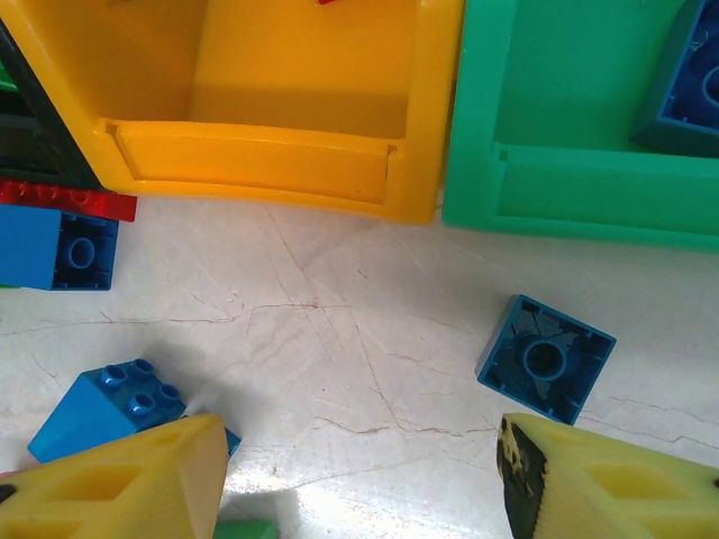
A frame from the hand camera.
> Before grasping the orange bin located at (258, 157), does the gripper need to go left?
Yes.
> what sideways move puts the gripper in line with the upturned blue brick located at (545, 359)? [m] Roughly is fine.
right: 0.06
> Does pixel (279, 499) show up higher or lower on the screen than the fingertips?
Lower.
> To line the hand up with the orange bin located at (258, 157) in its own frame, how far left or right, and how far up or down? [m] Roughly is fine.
left: 0.03 and up: 0.04
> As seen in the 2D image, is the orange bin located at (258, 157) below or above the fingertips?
Above.
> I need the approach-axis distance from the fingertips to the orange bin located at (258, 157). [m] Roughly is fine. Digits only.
0.07
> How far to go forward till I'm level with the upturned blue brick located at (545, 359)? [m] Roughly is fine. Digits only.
0.05
